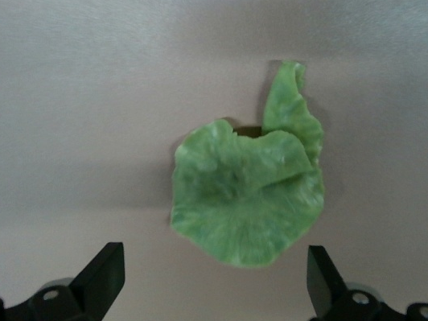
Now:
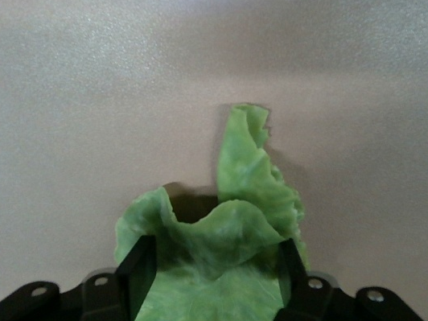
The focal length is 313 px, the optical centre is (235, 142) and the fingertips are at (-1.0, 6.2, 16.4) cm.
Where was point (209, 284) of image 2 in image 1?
[247, 196]
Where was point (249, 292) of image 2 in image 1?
[274, 207]
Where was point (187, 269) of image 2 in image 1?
[234, 182]
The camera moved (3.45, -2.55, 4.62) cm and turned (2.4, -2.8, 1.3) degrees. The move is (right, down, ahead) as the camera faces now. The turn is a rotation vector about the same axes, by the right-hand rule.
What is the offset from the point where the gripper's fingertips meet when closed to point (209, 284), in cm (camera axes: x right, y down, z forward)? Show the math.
Same point in image 1: (247, 196)
Lens distortion: small
With the camera's turn undone = (247, 196) rotated by (-2.4, 2.8, -1.3) degrees = (264, 209)
Disparity in y = 209 - 284 = -75 px
Pixels from centre = 209 - 142 = 67 px
Depth = (focal length * move down - pixels from centre * move ahead) / disparity = (313 * (-2.55) - 67 * 4.62) / (-75) = (-798.15 - 309.54) / (-75) = -1107.69 / (-75) = 14.8 cm
Right of the camera = (x - centre x) * depth / focal length = (209 - 235) * 14.8 / 313 = -1.2 cm
Down from the camera = (y - centre y) * depth / focal length = (284 - 142) * 14.8 / 313 = 6.7 cm
From the fingertips = (right, down, depth) - fingertips = (-1.2, 6.7, 14.8) - (-1.0, 6.2, 16.4) = (-0.2, 0.5, -1.6) cm
Would closing now pinch that exact spot? yes
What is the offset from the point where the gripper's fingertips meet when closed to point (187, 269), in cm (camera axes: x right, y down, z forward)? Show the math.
Same point in image 1: (234, 182)
Lens distortion: small
With the camera's turn undone = (234, 182) rotated by (-2.4, 2.8, -1.3) degrees = (250, 195)
Disparity in y = 195 - 269 = -74 px
Pixels from centre = 195 - 142 = 53 px
Depth = (focal length * move down - pixels from centre * move ahead) / disparity = (313 * (-2.55) - 53 * 4.62) / (-74) = (-798.15 - 244.86) / (-74) = -1043.01 / (-74) = 14.1 cm
Right of the camera = (x - centre x) * depth / focal length = (187 - 235) * 14.1 / 313 = -2.2 cm
Down from the camera = (y - centre y) * depth / focal length = (269 - 142) * 14.1 / 313 = 5.7 cm
From the fingertips = (right, down, depth) - fingertips = (-2.2, 5.7, 14.1) - (-1.0, 6.2, 16.4) = (-1.2, -0.5, -2.3) cm
Would closing now pinch that exact spot? yes
